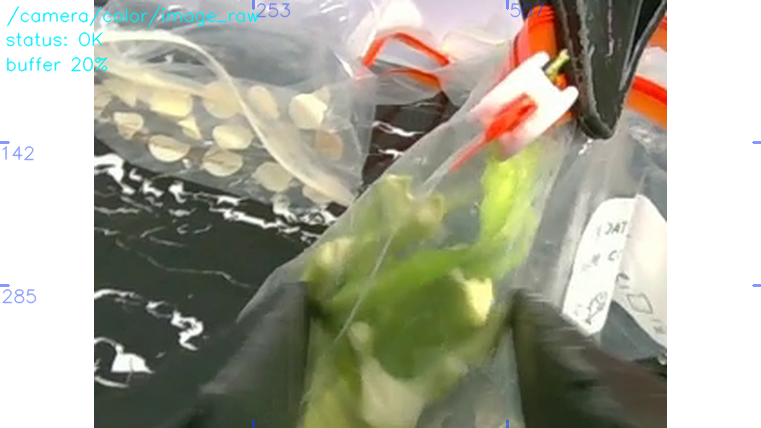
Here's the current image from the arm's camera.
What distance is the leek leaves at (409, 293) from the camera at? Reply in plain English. It's 132 mm away.
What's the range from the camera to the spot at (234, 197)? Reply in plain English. Its depth is about 546 mm.
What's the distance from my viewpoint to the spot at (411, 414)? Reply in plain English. Roughly 143 mm.
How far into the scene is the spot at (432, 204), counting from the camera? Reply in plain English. Maybe 125 mm.
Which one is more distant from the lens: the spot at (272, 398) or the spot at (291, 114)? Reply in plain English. I'd go with the spot at (291, 114).
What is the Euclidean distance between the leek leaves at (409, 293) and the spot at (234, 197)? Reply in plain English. The distance is about 431 mm.
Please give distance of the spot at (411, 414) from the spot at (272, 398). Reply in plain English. Approximately 44 mm.
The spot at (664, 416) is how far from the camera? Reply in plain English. That's 80 mm.
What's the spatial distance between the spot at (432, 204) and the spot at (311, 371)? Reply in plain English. Roughly 48 mm in a straight line.
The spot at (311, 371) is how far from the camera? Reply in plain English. The camera is 149 mm from the spot at (311, 371).
